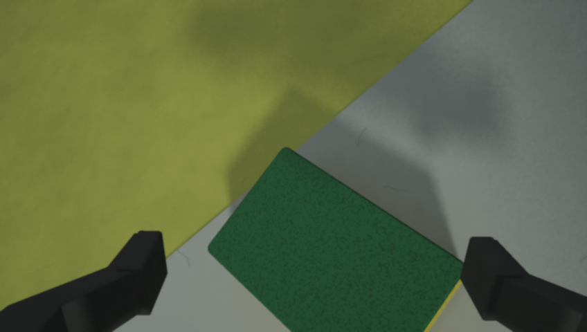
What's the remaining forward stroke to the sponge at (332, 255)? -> It's 1.2 in.
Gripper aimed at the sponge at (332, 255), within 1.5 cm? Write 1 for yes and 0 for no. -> 0
